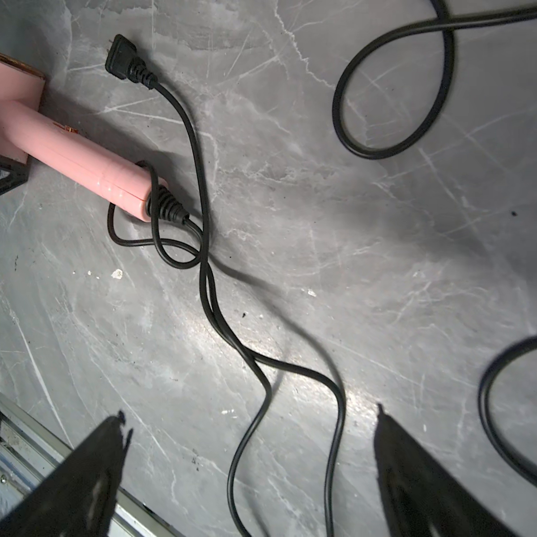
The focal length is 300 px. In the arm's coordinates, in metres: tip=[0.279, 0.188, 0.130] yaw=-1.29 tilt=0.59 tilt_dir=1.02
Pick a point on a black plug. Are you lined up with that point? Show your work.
Black plug: at (124, 57)
Going straight down, the gripper lands at: (314, 335)
Gap right in the image ~ -0.150 m
Gap up in the image ~ 0.196 m
Image right, in the arm's axes = (cos(yaw), sin(yaw)) = (cos(-1.29), sin(-1.29)) = (0.277, -0.961)
Image up, in the arm's axes = (-sin(yaw), cos(yaw)) = (0.961, 0.277)
Move = gap right * image right + gap up * image up = -0.150 * (0.277, -0.961) + 0.196 * (0.961, 0.277) = (0.147, 0.198) m
Target = tip + move = (0.279, 0.188) + (0.147, 0.198) = (0.426, 0.386) m
Distance to move = sqrt(0.147**2 + 0.198**2) = 0.247 m
Lined up (within 0.02 m)? 0.247 >= 0.02, so no
